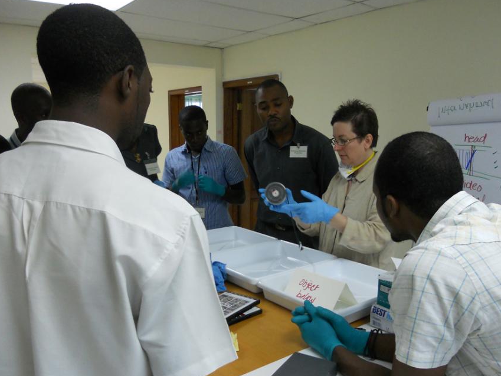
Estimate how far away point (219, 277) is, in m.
1.59
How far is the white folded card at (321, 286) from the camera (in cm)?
137.2
